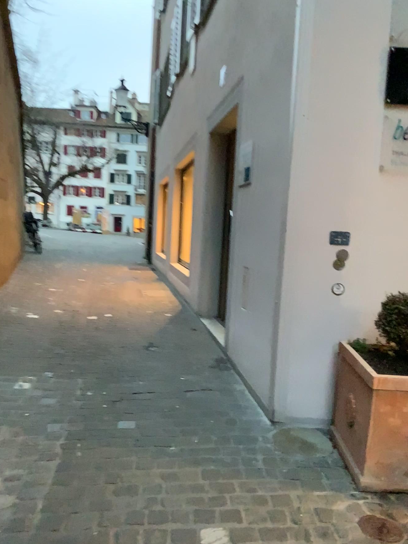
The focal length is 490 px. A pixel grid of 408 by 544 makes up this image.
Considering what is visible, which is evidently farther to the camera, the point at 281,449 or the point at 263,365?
the point at 263,365

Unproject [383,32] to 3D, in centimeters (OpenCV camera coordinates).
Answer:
(98, -131, 268)

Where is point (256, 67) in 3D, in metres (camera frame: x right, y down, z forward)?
(0.40, -1.58, 3.78)

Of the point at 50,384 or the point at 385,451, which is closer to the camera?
the point at 385,451

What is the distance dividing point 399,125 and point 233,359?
2.12m

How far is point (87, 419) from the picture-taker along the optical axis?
2.87m

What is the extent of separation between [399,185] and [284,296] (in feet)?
2.95

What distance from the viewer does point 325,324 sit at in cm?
283

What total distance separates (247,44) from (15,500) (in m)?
3.63

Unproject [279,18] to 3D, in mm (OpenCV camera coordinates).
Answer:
(476, -1598, 3085)

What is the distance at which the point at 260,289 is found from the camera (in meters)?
3.00

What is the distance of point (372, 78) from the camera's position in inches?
106

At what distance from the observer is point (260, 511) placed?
2.05m

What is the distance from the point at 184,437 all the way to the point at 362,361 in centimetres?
104

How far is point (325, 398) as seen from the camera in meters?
2.86

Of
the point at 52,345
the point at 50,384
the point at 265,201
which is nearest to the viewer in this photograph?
the point at 265,201

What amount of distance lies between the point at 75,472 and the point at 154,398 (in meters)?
0.95

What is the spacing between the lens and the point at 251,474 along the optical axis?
91.9 inches

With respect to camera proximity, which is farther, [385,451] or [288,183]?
[288,183]

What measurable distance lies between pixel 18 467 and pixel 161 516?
2.60ft

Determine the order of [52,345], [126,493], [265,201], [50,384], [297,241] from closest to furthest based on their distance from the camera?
[126,493], [297,241], [265,201], [50,384], [52,345]

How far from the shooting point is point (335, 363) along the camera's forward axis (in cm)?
279

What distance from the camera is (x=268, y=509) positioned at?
2.07 metres
